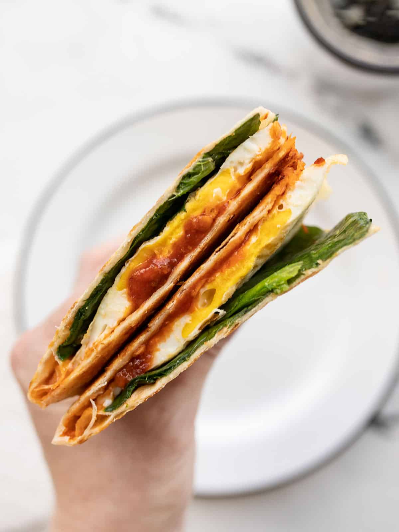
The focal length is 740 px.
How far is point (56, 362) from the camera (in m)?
0.280
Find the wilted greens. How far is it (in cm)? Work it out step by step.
Location: (266, 284)
Edges: (105, 410), (364, 212)
Apparent span = √((364 − 105)² + (410 − 212)²) = 326 px
True span ≈ 11.6 cm
Distance from the camera = focal length × true span / apparent span = 740 × 11.6 / 326 = 26.3 cm
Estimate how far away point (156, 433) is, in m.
0.336
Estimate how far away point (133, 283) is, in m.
0.270
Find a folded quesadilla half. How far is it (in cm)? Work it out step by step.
Location: (220, 296)
Edges: (53, 442), (345, 163)
Apparent span = √((345 − 53)² + (442 − 163)²) = 404 px
True span ≈ 14.6 cm
Distance from the camera = focal length × true span / apparent span = 740 × 14.6 / 404 = 26.7 cm
